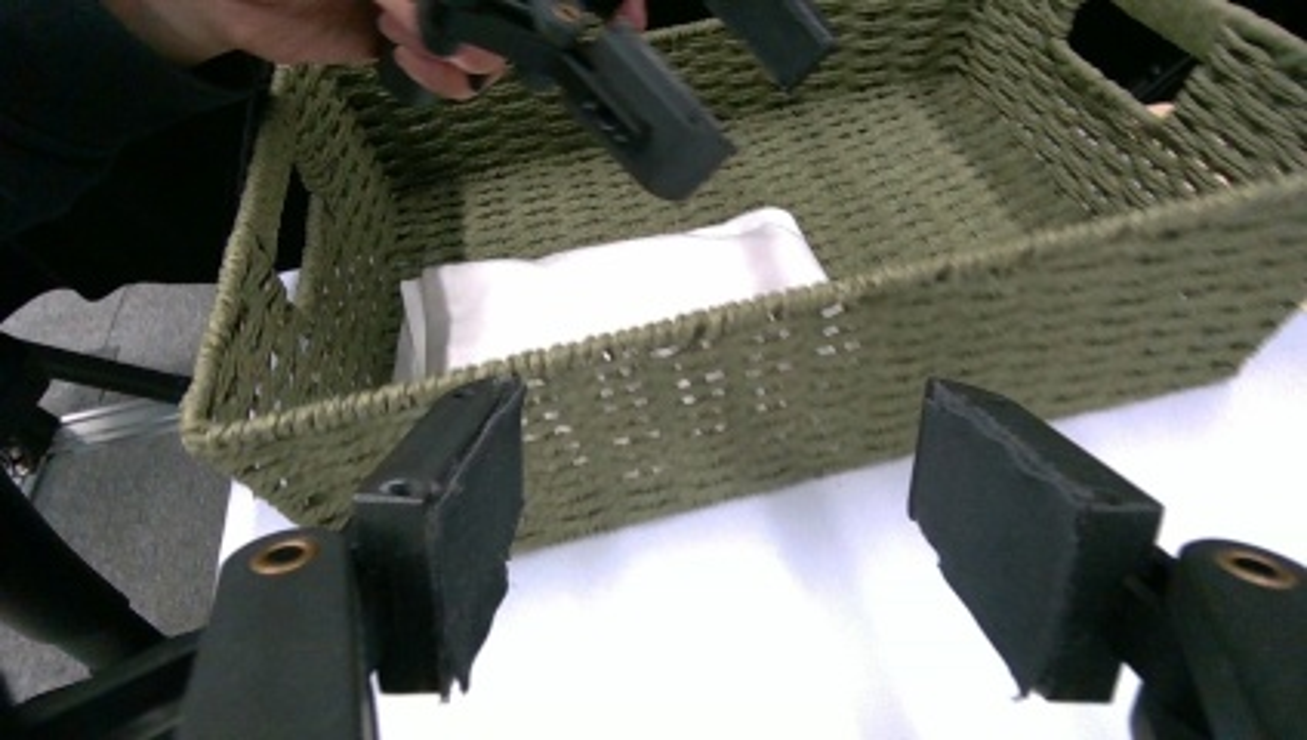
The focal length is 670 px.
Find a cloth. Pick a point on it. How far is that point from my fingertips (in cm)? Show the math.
Where the fingertips would meet: pixel (705, 409), depth ≈ 11.2 cm
Cloth: pixel (491, 309), depth ≈ 32.3 cm
Forward = object depth - fingertip depth = 32.3 - 11.2 = 21.1 cm
Right of the fingertips ≈ -8.6 cm
Down from the fingertips ≈ -3.5 cm
Distance = √(forward² + right² + down²) = √(21.1² + (-8.6)² + (-3.5)²) = 23.1 cm
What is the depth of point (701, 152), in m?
0.155
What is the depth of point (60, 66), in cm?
23.5
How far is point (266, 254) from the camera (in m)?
0.245
